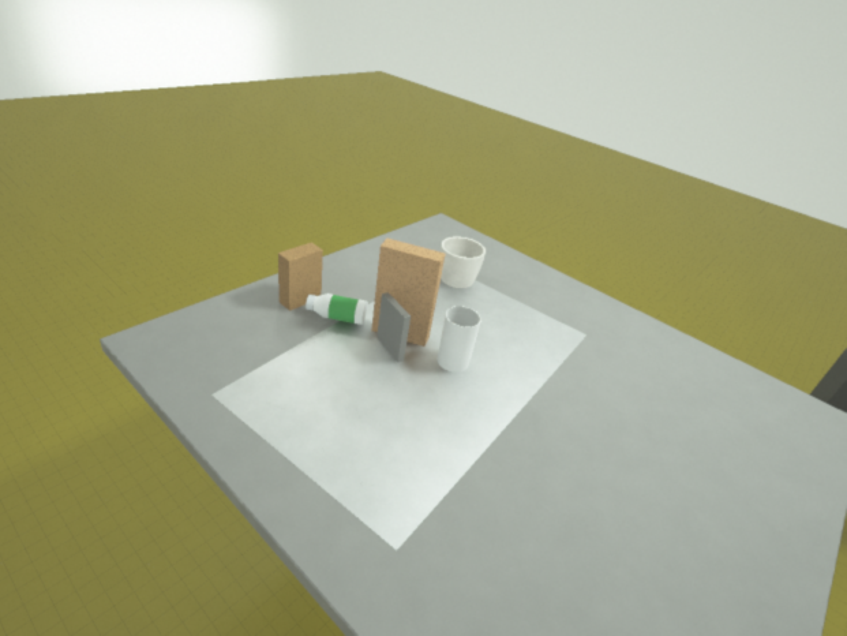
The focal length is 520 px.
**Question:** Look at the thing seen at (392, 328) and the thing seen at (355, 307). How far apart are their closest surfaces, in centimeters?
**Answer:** 4

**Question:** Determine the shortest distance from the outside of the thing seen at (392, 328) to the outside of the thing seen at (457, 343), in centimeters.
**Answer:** 6

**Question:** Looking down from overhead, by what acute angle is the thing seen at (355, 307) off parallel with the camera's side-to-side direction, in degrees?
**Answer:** 7

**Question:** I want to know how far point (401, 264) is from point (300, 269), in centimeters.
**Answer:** 22

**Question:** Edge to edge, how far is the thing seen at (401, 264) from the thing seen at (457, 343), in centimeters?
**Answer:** 3

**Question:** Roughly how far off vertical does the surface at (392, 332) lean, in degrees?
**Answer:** 0

